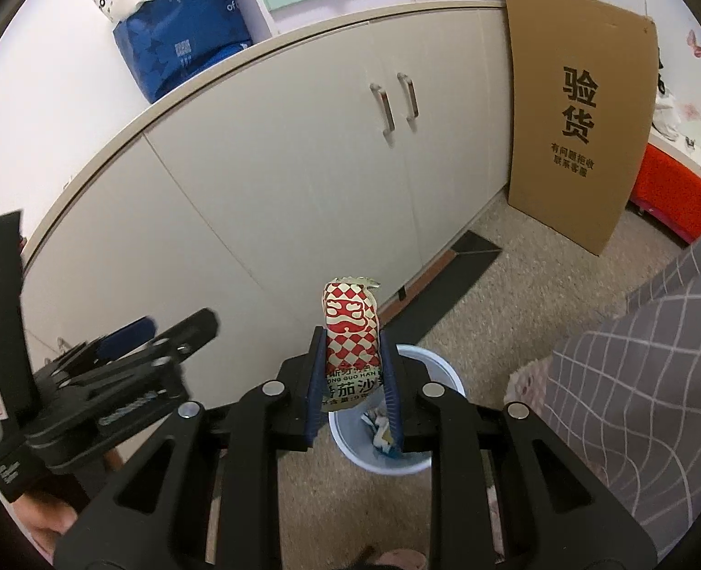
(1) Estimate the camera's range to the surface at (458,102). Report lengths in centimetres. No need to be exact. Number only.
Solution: 53
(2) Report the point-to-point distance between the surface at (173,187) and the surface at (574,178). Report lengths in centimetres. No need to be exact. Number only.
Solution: 102
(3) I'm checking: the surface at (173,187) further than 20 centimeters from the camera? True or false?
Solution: True.
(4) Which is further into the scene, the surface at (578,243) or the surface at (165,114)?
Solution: surface at (578,243)
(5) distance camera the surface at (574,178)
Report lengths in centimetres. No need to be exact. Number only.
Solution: 63
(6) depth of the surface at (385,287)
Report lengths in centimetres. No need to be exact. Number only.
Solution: 78
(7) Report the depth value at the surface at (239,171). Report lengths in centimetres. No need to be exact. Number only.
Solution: 36
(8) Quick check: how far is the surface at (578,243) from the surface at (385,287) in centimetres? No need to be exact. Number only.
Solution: 75
